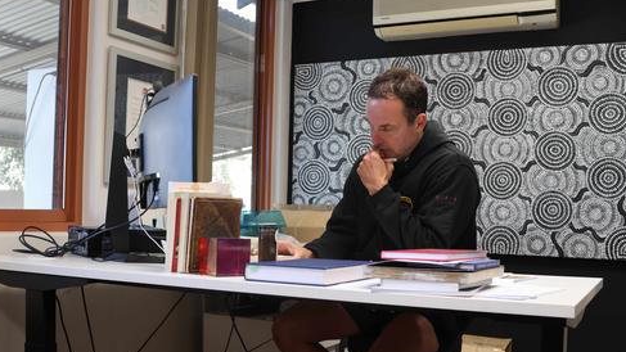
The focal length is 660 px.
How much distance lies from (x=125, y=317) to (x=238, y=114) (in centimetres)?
164

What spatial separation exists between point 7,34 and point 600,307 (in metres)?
3.14

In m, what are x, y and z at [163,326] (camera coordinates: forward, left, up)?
(2.86, 0.65, -0.66)

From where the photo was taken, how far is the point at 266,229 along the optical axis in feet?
5.34

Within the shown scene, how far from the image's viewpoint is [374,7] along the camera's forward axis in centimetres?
396

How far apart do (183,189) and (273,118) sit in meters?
2.65

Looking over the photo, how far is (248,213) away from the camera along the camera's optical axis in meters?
3.09

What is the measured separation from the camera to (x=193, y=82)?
1.74m

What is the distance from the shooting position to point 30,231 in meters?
2.36

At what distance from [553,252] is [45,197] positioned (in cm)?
258

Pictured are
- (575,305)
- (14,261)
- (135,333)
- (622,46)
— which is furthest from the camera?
(622,46)

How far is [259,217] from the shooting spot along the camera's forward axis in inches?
121

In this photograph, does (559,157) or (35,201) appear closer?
(35,201)

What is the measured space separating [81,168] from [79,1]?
0.68m

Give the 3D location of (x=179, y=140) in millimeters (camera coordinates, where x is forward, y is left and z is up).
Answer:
(1823, 372, 98)

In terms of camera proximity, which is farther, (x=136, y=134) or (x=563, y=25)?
(x=563, y=25)

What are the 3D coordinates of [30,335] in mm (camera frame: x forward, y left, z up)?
(1956, 853, -482)

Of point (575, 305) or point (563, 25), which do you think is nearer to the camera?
point (575, 305)

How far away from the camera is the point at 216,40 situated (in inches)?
133

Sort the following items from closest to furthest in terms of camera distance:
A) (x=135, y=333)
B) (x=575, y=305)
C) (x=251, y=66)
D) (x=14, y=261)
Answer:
(x=575, y=305), (x=14, y=261), (x=135, y=333), (x=251, y=66)

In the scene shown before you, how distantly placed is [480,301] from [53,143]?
6.54 ft

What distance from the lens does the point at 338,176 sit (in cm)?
414

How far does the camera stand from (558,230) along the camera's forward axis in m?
3.57
